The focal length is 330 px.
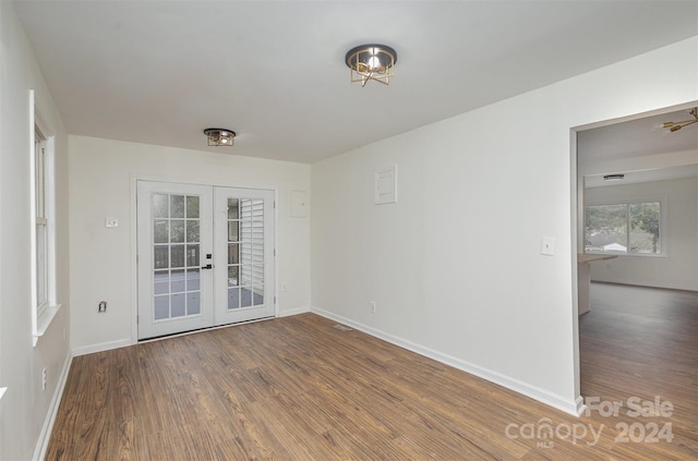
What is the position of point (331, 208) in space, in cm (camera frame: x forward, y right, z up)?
(485, -26, 32)

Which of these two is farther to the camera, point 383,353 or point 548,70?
point 383,353

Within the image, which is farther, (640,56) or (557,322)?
(557,322)

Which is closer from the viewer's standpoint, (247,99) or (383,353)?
(247,99)

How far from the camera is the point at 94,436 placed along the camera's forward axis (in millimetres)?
2141

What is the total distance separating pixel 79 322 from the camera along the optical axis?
3.59 metres

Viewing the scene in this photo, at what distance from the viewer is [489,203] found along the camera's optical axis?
2.88m

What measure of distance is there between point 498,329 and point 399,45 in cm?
233

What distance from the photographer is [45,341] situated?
7.27 ft

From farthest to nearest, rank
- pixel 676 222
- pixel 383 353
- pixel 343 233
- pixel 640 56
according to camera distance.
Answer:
pixel 676 222
pixel 343 233
pixel 383 353
pixel 640 56

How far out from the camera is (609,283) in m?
8.01

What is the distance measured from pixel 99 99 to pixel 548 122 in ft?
11.4

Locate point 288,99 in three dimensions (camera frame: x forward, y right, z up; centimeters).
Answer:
(270, -49, 106)

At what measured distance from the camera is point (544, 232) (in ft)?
8.26

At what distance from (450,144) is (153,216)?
11.6 ft

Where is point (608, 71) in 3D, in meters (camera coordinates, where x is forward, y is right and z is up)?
(2.19, 1.70, 1.04)

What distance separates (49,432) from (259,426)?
1329 millimetres

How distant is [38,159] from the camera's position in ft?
8.24

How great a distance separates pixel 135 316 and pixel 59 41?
305 cm

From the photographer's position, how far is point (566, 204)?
93.8 inches

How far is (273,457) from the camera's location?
1.94 meters

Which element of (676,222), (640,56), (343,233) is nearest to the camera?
(640,56)

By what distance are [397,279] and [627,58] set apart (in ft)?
8.65
